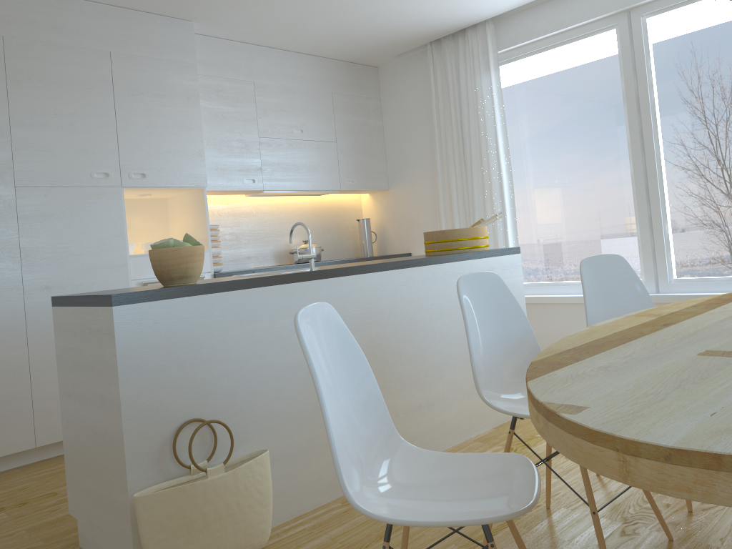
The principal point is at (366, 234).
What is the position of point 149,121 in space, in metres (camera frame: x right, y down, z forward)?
(-1.40, -0.74, 4.10)

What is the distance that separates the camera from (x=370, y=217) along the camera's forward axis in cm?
608

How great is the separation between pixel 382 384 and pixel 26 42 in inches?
110

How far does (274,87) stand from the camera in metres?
5.07

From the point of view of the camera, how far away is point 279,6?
14.0 feet

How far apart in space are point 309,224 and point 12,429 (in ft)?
9.56

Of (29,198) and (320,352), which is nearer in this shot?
(320,352)

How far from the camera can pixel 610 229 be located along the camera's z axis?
14.7ft

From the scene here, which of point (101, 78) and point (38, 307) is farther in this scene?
point (101, 78)

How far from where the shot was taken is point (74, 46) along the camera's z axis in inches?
150

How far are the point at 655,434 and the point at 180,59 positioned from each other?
4.07 metres

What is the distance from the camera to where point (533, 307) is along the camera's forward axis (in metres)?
4.84

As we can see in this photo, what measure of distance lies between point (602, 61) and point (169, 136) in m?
3.03

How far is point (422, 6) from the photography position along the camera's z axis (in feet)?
14.7

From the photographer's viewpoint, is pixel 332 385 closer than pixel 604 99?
Yes

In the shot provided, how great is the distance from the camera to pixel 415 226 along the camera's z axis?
223 inches

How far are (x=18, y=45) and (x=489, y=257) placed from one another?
2916mm

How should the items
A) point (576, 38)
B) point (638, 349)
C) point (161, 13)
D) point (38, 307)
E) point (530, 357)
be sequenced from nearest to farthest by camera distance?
1. point (638, 349)
2. point (530, 357)
3. point (38, 307)
4. point (161, 13)
5. point (576, 38)

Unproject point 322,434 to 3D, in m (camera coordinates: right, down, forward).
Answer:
(-0.18, 0.82, 2.60)

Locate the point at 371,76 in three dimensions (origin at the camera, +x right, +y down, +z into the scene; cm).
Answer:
(5, -146, 584)

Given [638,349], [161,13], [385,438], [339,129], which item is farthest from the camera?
[339,129]

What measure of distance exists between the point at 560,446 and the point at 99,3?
394cm

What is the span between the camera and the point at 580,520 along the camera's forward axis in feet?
7.31
